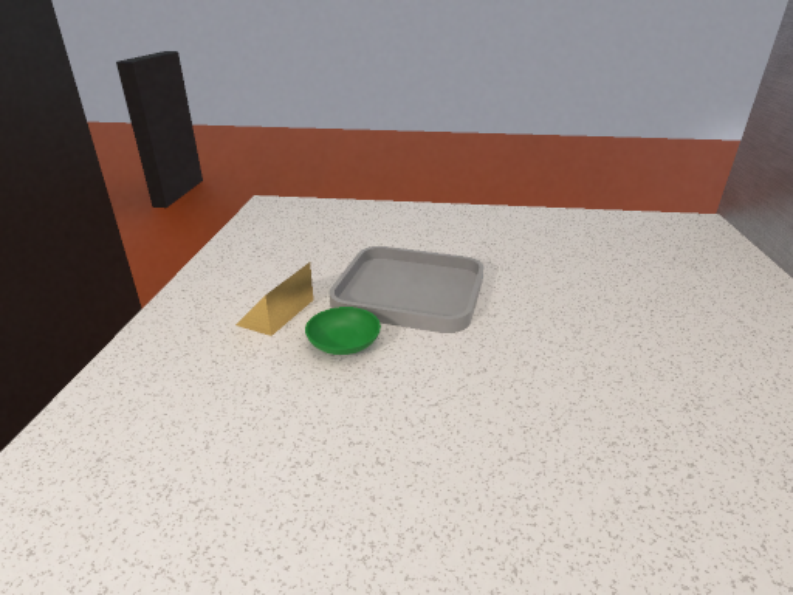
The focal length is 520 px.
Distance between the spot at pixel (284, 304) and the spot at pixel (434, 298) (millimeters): 203
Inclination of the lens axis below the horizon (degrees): 31
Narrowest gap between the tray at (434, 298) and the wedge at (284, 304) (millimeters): 25
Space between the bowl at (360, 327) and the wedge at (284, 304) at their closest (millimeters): 43
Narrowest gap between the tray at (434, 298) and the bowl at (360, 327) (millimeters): 8
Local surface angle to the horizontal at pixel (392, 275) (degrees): 0
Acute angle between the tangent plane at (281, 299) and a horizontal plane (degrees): 90
